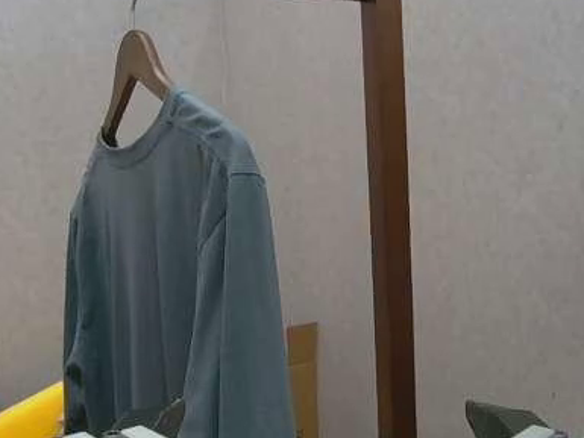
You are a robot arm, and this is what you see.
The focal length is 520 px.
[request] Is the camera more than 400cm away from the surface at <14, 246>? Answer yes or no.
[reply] No
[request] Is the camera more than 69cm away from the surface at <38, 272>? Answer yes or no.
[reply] Yes
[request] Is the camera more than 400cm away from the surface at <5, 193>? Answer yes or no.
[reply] No
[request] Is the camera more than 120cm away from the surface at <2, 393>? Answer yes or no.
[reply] Yes
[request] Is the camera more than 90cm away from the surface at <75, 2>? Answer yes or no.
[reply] Yes
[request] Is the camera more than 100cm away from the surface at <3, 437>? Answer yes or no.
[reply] Yes
